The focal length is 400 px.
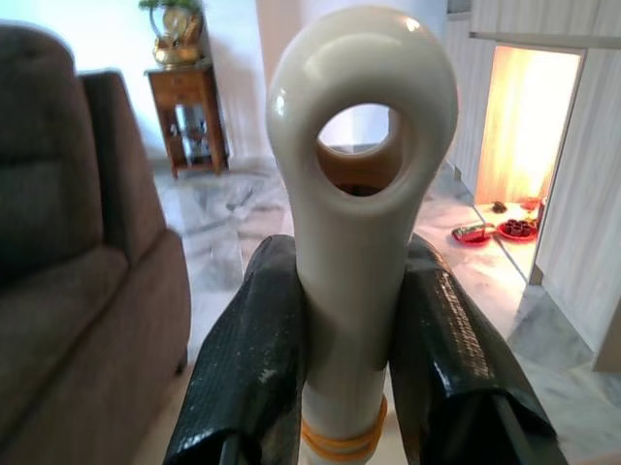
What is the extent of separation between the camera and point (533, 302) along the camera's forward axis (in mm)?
1381

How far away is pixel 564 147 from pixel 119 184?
1278 millimetres

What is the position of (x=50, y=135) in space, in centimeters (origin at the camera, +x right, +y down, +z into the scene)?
(-53.5, -19.9, 80.3)

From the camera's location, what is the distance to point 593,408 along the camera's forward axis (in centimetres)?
100.1

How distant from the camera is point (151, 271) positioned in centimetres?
91.0

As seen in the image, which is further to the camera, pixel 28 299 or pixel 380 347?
pixel 28 299

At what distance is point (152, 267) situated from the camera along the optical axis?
917mm

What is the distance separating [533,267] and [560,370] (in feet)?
1.43

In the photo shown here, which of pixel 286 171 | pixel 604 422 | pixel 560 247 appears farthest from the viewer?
pixel 560 247

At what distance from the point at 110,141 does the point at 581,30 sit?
4.246 ft

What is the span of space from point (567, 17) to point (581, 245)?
2.264 ft

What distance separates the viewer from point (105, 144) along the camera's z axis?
84.6 cm

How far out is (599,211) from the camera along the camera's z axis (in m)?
1.07

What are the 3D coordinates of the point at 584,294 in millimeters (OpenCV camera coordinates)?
(799, 185, 1159)

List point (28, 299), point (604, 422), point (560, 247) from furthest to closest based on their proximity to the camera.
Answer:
point (560, 247) → point (604, 422) → point (28, 299)

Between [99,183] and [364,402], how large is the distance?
89.5cm

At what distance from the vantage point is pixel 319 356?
8.0 centimetres

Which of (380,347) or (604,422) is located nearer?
(380,347)

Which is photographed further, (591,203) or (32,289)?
(591,203)

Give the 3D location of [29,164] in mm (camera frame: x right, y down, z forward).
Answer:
(-578, -139, 803)

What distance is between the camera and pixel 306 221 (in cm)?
6.7

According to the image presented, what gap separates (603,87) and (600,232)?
0.39m

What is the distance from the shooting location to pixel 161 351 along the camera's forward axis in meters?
0.94
